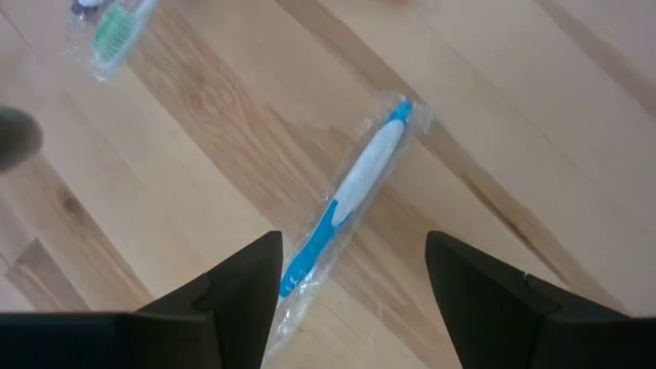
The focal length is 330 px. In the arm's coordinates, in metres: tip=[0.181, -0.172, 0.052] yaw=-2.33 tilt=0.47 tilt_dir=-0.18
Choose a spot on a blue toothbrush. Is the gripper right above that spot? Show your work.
Blue toothbrush: pixel (353, 200)
Where the gripper would land: (383, 229)
Gap right in the image ~ -0.014 m
Gap up in the image ~ 0.015 m
Image right, in the arm's axes = (cos(yaw), sin(yaw)) = (cos(-2.33), sin(-2.33)) = (-0.688, -0.725)
Image up, in the arm's axes = (-sin(yaw), cos(yaw)) = (0.725, -0.688)
Move = gap right * image right + gap up * image up = -0.014 * (-0.688, -0.725) + 0.015 * (0.725, -0.688) = (0.021, 0.000) m
New position = tip + move = (0.181, -0.172) + (0.021, 0.000) = (0.202, -0.172) m
Distance to move = sqrt(0.021**2 + 0.000**2) = 0.021 m
Lined up (within 0.02 m)? 0.021 >= 0.02, so no
